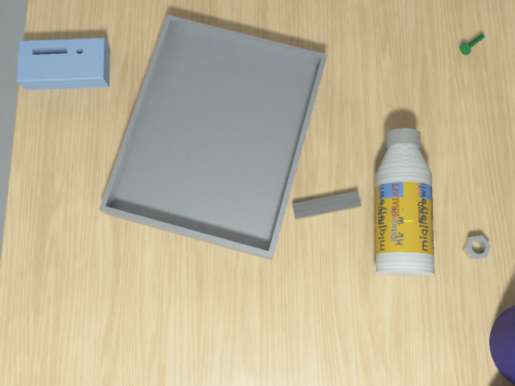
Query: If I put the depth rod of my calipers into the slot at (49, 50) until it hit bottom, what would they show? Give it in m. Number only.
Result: 0.009
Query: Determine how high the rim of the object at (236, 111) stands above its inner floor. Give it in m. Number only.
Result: 0.018
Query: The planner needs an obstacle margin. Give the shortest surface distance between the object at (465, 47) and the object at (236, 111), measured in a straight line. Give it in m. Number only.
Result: 0.132
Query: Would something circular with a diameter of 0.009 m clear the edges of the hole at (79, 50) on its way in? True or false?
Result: False
